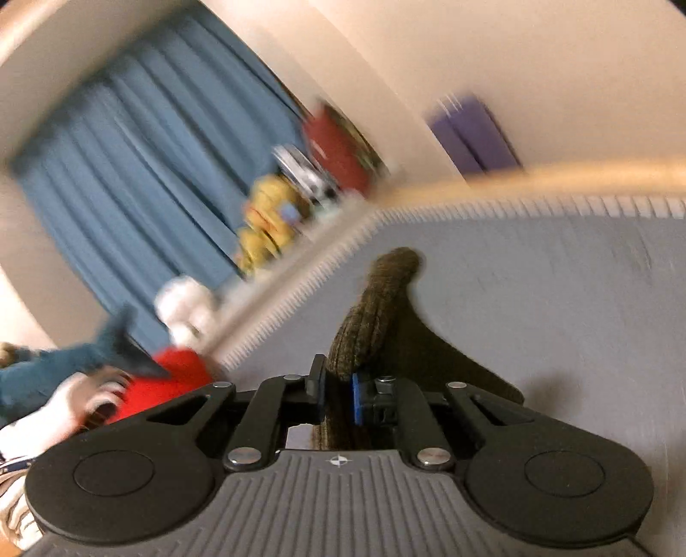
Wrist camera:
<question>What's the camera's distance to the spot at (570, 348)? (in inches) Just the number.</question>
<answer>14</answer>
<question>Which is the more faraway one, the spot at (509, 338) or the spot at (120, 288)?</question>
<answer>spot at (120, 288)</answer>
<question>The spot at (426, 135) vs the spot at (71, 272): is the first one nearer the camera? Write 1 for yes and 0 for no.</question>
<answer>1</answer>
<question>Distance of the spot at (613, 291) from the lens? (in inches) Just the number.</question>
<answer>13</answer>
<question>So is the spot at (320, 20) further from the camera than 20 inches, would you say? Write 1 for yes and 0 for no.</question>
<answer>1</answer>
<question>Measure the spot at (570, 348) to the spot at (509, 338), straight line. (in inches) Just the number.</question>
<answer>4</answer>
